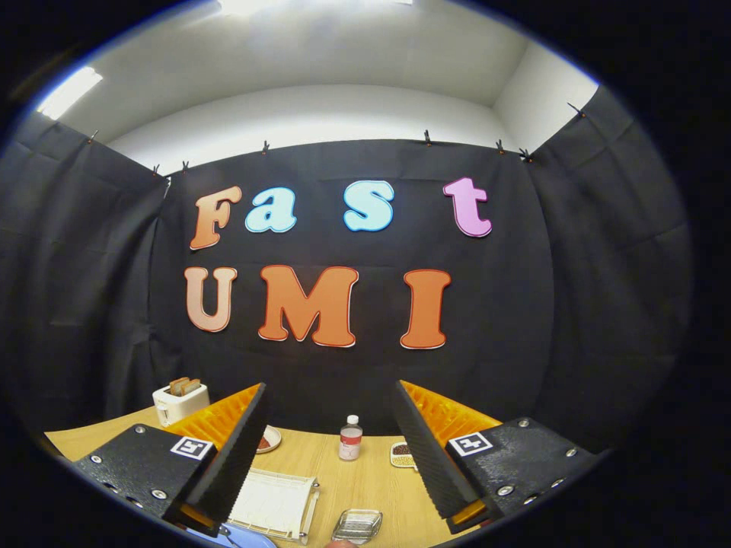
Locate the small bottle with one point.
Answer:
[351, 439]

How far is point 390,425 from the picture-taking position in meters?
0.675

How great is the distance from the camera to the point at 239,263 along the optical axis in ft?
2.718

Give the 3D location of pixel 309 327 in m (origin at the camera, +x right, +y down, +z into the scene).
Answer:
(-0.174, 0.195, 0.758)

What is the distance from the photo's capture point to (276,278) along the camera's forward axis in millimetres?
797

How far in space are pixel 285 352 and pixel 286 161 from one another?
2.832 feet

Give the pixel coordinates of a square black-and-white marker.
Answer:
(191, 448)

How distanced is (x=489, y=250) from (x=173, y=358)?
52.52 inches

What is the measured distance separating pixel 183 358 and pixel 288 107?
1549 mm

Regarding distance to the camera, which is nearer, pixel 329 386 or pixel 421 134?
pixel 329 386

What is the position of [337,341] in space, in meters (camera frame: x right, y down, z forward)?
(-0.082, 0.240, 0.745)

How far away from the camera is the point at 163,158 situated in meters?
1.025

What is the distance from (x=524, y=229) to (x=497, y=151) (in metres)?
0.447

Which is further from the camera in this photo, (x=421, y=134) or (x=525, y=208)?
(x=421, y=134)

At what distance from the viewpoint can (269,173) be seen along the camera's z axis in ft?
2.984

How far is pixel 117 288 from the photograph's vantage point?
0.650m

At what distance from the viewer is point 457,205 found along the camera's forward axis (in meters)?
0.829

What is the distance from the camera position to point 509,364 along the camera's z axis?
70.0 centimetres
